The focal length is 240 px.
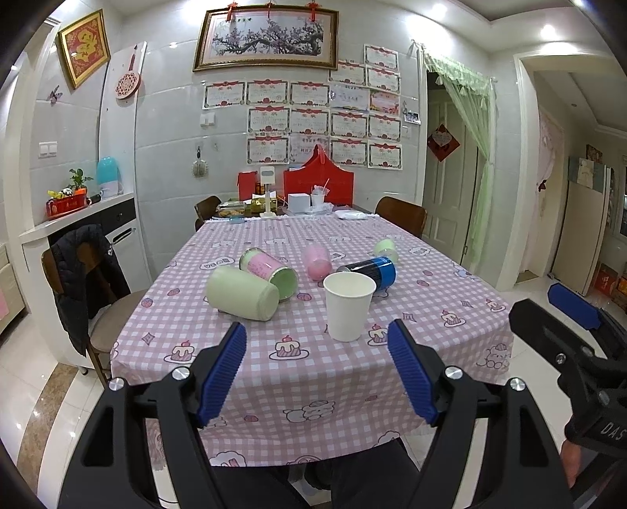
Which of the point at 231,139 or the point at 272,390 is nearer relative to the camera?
the point at 272,390

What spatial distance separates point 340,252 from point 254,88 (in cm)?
131.0

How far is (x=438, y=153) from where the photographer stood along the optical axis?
2.205 meters

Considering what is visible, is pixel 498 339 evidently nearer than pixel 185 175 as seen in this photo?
Yes

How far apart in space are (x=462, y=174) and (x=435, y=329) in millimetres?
2376

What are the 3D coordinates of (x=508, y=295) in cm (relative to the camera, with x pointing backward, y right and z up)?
(-184.6, 194.7, -33.7)

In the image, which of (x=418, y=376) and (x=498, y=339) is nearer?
(x=418, y=376)

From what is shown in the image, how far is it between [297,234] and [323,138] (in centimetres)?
95.0

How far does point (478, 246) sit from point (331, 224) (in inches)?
76.92

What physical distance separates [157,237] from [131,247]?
226 millimetres

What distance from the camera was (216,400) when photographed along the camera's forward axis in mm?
73

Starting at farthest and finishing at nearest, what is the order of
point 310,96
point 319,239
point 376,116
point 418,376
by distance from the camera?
point 376,116
point 310,96
point 319,239
point 418,376

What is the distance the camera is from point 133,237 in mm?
1306

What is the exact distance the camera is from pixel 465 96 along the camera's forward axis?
4.799 feet

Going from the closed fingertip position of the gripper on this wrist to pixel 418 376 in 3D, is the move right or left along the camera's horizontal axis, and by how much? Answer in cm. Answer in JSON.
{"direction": "right", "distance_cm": 3.8}

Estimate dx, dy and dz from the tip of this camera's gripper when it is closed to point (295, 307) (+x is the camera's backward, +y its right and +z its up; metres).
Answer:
(-0.300, -0.037, -0.047)

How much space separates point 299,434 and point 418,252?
0.609 metres

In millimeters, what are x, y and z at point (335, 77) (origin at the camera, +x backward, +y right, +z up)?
(-1293, 135, 1263)

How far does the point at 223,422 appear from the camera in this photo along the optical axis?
30.5 centimetres

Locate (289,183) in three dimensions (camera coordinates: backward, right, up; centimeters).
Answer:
(-136.9, -15.6, 46.7)

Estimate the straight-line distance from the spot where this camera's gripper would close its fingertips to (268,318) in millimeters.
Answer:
262

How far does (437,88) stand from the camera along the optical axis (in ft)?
6.278

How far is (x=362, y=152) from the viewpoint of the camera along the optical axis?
1543mm

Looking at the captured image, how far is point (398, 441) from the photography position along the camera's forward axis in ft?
1.267

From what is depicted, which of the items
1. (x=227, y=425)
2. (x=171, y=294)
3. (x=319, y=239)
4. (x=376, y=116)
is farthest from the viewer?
(x=376, y=116)

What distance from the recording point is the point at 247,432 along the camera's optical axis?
1.089 ft

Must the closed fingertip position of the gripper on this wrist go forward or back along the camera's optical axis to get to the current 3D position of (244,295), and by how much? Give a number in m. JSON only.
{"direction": "forward", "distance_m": 0.225}
